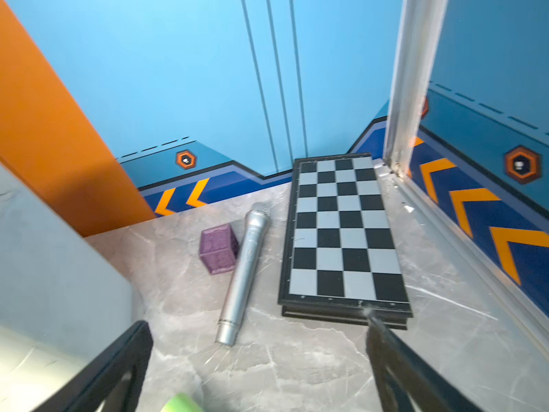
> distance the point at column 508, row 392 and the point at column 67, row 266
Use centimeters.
51.3 centimeters
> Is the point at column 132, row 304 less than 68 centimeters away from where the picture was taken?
yes
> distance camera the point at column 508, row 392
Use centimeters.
25.5 centimeters
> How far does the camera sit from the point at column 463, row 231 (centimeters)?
43.5 centimeters
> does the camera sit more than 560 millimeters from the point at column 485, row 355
no
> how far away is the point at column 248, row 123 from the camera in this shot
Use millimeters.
468 millimeters
